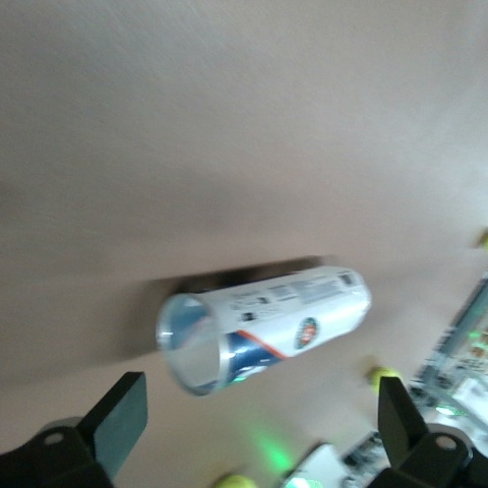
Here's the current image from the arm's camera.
The remaining forward travel before the fingers are even with the can @ column 263, row 326 is 12.6 cm.
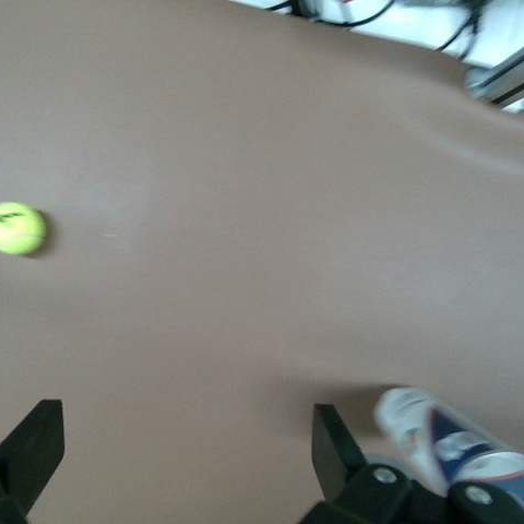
The remaining forward travel before the fingers are even with the can @ column 461, row 445 is 21.8 cm.
